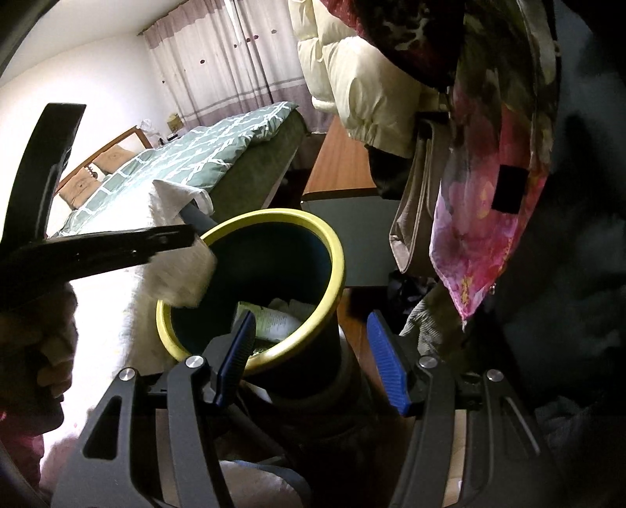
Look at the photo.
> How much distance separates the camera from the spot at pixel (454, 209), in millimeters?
The depth is 154 mm.
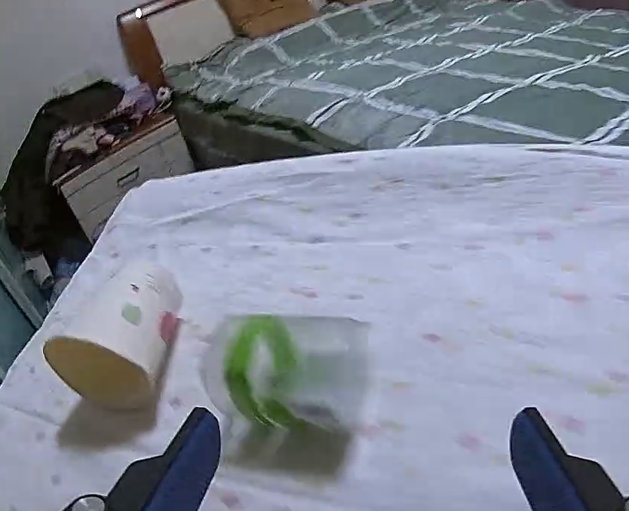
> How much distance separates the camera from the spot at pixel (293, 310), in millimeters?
The depth is 304 mm.
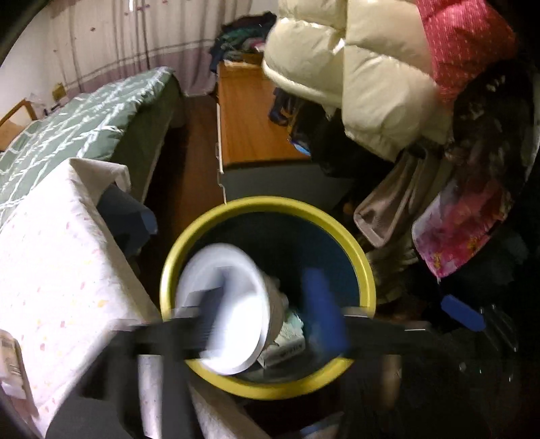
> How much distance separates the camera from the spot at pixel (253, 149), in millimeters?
The depth is 561 mm.
